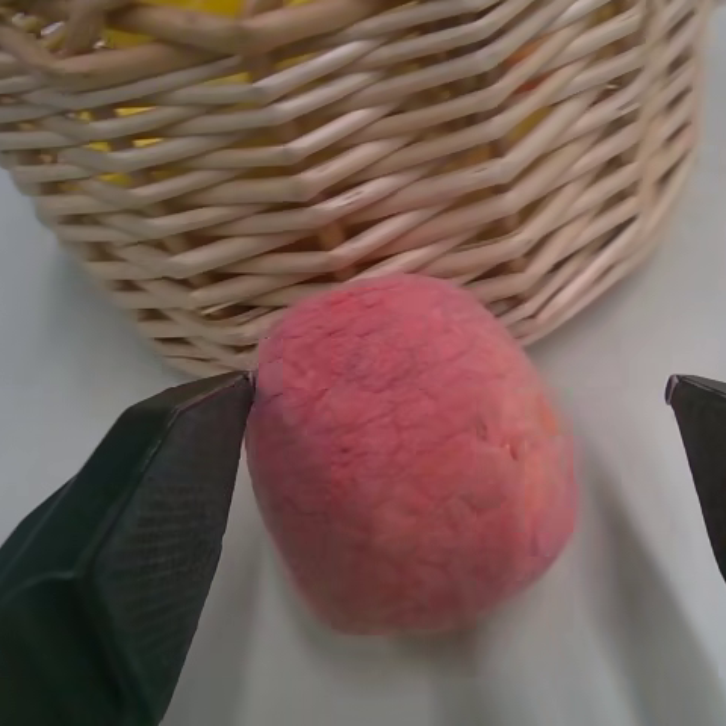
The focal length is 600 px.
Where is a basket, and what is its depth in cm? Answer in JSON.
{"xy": [232, 158], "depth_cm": 10.6}
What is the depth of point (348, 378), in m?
0.096
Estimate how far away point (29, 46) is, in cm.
9.8
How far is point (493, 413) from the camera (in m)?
0.093
